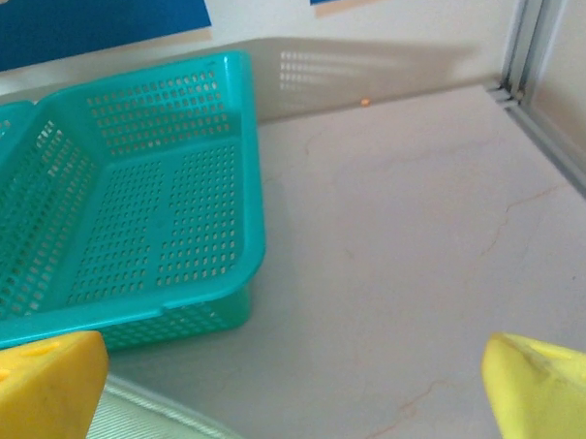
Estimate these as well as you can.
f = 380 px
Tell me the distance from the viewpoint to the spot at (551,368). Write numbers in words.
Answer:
three inches
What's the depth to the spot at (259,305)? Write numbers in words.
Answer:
thirteen inches
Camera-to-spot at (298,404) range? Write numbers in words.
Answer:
eleven inches
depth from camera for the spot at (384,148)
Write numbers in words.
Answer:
eighteen inches
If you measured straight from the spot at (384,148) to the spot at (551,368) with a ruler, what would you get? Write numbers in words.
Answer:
sixteen inches
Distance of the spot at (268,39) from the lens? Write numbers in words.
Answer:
nineteen inches
